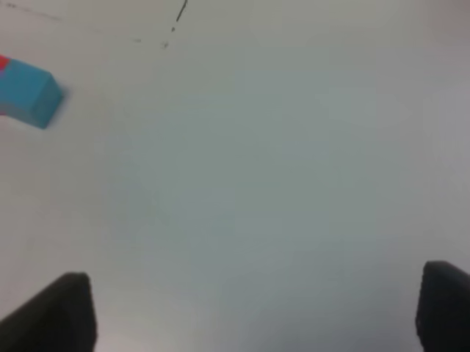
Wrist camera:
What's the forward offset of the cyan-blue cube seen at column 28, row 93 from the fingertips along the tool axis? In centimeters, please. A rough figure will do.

Roughly 30 centimeters.

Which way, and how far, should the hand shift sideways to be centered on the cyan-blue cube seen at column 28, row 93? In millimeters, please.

Maybe 175 millimeters left.

